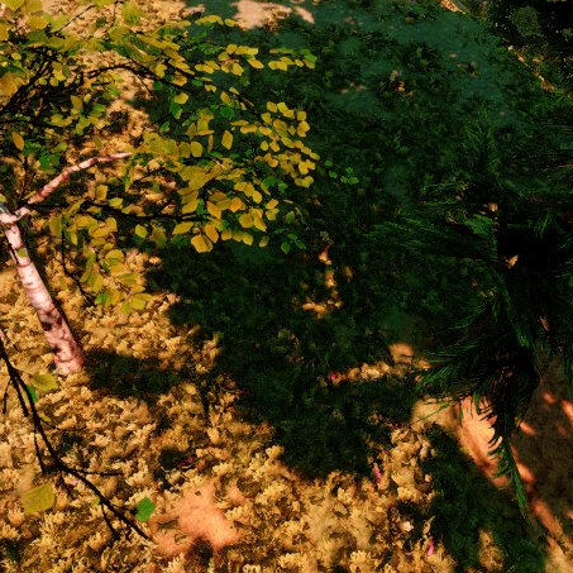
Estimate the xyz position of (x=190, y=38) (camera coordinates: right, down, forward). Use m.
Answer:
(-1.16, -3.03, 4.84)

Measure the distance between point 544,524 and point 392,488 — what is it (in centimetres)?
229

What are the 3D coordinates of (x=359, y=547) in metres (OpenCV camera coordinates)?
(1.06, 3.60, 5.87)

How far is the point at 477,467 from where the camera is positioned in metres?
6.42

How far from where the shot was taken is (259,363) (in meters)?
7.48

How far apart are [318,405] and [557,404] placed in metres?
4.42

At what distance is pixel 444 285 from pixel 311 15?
10.3 meters

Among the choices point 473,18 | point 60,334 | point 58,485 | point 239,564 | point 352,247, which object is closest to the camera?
point 239,564

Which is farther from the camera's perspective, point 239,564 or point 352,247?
point 352,247

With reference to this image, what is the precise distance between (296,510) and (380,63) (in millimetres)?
11810

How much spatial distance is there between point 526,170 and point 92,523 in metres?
11.3

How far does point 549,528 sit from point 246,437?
4.71 metres

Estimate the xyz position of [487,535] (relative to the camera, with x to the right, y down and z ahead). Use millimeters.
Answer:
(2893, 3534, 5822)

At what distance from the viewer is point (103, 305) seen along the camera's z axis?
26.7 feet

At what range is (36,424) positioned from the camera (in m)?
2.66

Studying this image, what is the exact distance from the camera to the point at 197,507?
606 cm

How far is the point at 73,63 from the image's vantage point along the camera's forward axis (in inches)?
324

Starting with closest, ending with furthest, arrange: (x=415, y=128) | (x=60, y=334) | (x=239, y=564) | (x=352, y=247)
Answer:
1. (x=239, y=564)
2. (x=60, y=334)
3. (x=352, y=247)
4. (x=415, y=128)

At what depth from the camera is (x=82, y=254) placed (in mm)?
8630

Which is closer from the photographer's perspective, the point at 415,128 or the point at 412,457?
the point at 412,457

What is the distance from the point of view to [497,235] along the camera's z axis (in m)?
3.68

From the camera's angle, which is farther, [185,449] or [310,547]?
[185,449]

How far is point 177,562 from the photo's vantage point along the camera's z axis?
5690mm
